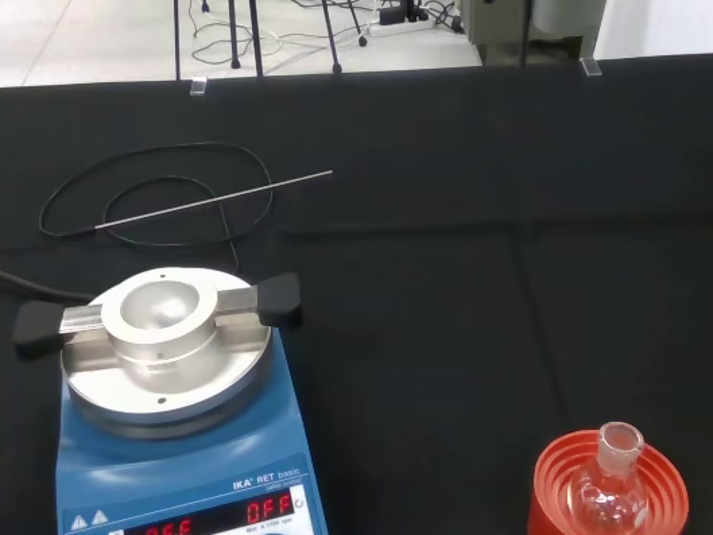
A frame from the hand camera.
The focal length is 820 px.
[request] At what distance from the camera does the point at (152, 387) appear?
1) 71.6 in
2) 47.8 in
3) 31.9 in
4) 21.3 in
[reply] 4
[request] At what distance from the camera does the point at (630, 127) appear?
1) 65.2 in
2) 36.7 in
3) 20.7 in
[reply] 2
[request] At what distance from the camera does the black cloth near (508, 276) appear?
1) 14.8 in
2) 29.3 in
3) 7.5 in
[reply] 2
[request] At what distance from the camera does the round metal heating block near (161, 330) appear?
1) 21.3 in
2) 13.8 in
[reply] 1
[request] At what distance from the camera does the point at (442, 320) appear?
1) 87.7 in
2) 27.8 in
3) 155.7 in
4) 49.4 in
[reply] 2
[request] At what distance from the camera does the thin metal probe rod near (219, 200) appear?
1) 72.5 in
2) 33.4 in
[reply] 2
